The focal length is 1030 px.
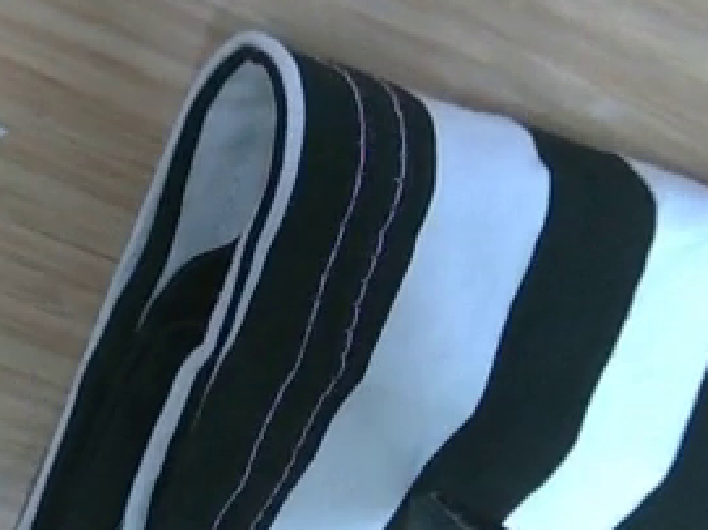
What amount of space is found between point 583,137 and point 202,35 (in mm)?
63

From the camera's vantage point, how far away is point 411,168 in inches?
5.66

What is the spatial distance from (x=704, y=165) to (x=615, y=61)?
24 millimetres

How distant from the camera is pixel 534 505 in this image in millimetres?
169

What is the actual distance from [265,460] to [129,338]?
2.7 centimetres

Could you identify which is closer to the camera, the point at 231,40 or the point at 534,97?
the point at 231,40

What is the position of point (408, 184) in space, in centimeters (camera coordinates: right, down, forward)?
(0.7, -1.1, 14.4)

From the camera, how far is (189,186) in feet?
0.48

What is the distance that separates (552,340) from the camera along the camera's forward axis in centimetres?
16.0

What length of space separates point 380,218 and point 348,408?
0.03 meters

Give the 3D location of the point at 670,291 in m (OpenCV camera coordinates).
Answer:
(0.047, 0.004, 0.165)

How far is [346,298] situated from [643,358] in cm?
5.1

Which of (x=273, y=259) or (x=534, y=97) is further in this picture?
(x=534, y=97)

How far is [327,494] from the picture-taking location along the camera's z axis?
15.6cm

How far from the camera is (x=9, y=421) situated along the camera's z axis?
15.6cm

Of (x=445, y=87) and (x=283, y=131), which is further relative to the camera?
(x=445, y=87)

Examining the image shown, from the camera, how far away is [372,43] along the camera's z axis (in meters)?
0.16

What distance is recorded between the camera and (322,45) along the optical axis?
0.516 feet

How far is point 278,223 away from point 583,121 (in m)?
0.06

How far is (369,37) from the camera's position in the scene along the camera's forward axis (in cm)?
15.9

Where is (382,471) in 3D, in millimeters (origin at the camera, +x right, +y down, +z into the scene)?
(4, 32, 159)
